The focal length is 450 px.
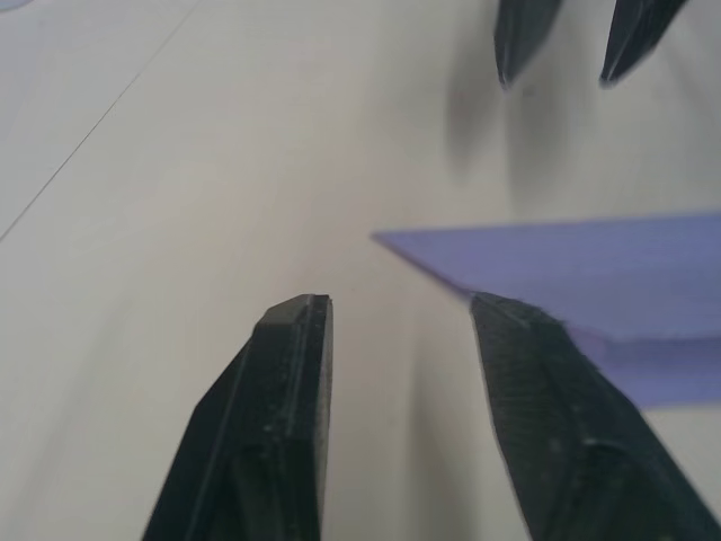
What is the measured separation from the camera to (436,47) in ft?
0.859

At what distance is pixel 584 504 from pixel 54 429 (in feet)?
0.492

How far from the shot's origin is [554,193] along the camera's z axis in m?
0.185

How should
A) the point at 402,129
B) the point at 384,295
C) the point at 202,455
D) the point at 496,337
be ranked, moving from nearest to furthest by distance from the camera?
the point at 202,455 < the point at 496,337 < the point at 384,295 < the point at 402,129

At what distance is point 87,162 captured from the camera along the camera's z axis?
0.225m

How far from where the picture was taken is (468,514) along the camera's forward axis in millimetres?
112

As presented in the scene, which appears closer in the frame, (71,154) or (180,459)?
(180,459)

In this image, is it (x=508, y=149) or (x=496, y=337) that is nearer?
(x=496, y=337)

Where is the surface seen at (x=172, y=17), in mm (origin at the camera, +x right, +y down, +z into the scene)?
(-140, -188, 327)

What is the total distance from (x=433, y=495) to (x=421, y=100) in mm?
188

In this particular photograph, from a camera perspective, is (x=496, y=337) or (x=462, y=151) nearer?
(x=496, y=337)

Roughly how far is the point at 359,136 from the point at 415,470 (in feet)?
0.506

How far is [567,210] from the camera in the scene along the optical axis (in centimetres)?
17.9

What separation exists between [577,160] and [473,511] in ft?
0.504

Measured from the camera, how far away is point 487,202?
184mm

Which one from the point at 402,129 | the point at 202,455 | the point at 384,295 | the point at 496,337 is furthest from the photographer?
the point at 402,129

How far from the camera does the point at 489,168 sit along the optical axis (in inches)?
7.73

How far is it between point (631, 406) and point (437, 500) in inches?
2.76

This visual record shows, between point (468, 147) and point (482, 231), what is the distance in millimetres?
52

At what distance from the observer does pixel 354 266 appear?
0.168 m

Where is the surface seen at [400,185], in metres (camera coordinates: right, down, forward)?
(0.017, -0.037, 0.194)

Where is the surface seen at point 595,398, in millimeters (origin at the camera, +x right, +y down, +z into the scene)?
(32, 18, 60)

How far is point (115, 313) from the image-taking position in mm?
164
